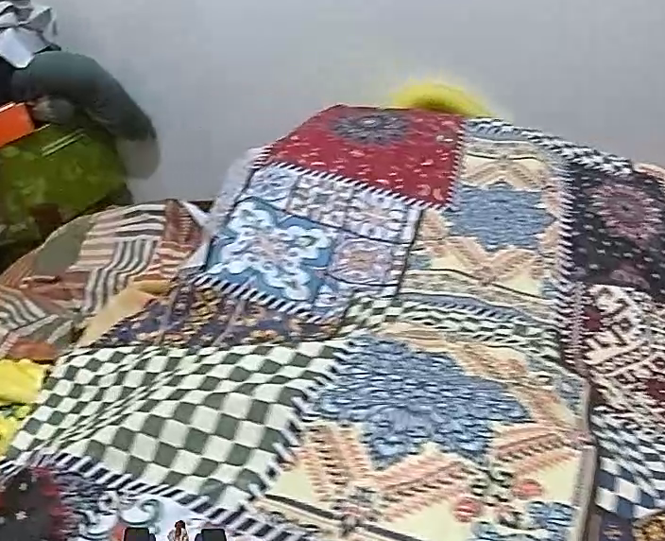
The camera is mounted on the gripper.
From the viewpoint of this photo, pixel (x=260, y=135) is 64.1 in away.
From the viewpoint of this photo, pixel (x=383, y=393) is 13.4 in away.
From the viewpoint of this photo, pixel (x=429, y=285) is 23.0 in away.
